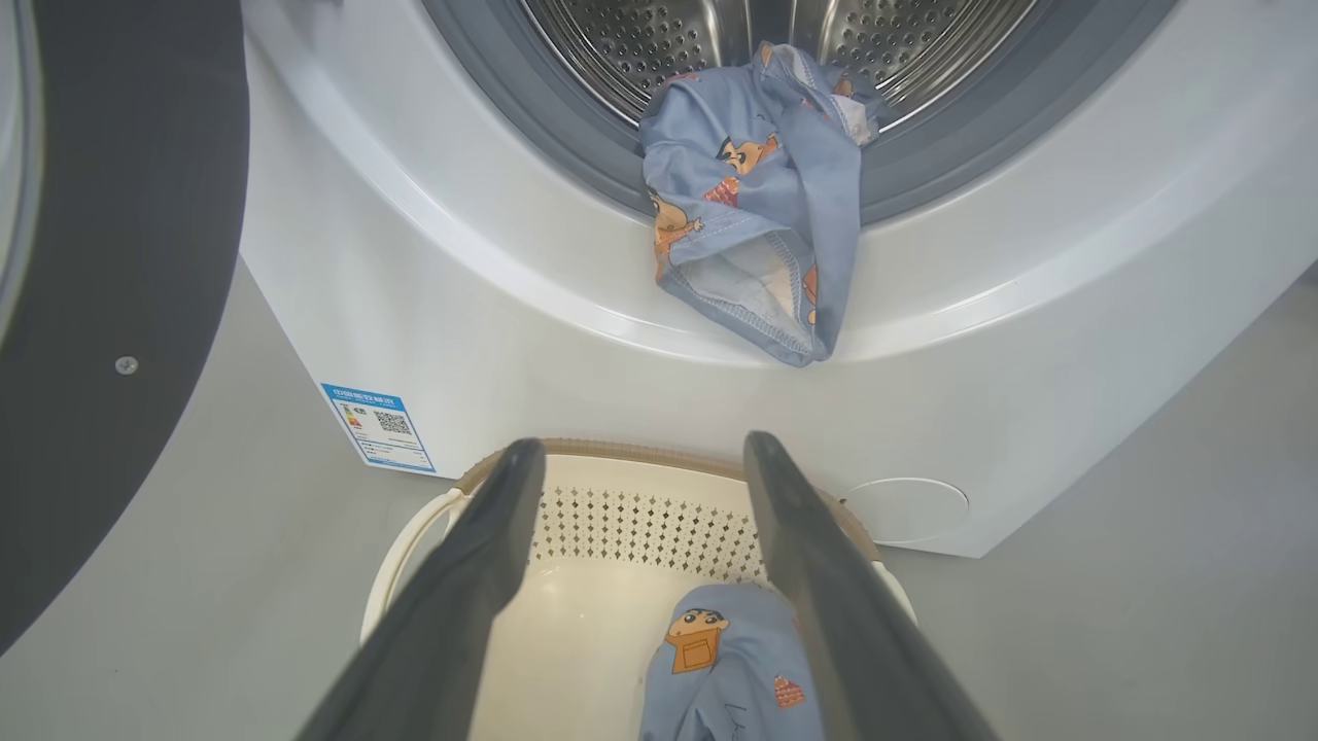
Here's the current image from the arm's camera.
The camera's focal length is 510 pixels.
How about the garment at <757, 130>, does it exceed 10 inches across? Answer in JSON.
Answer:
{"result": false}
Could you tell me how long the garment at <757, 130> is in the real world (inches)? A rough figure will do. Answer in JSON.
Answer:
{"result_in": 6}
